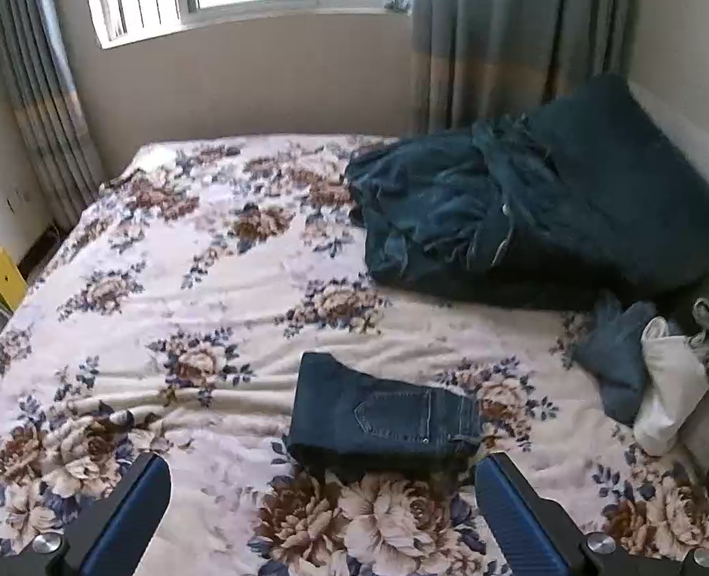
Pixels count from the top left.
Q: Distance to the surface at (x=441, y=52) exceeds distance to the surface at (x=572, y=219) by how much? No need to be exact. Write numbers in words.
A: four hundred eighty-three millimetres
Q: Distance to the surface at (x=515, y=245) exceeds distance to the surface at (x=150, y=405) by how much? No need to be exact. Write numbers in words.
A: one hundred fifty-one millimetres
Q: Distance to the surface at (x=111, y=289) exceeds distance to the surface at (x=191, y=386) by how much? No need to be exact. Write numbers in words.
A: two hundred nine millimetres
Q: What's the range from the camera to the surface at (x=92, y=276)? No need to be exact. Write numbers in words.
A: nine hundred seventy-six millimetres
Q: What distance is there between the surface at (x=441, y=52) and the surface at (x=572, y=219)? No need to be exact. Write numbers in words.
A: eight hundred ninety-four millimetres
